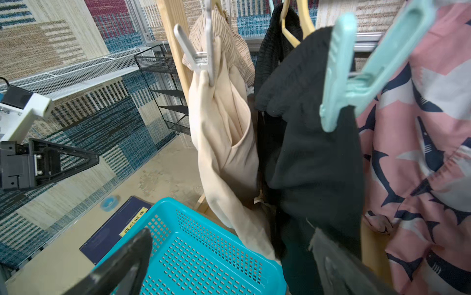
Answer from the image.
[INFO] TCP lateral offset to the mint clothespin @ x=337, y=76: 4.6cm to the right
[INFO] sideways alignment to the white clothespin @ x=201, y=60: 3.2cm to the left
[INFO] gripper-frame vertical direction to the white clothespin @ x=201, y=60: up
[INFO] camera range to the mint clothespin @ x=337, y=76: 7.4cm
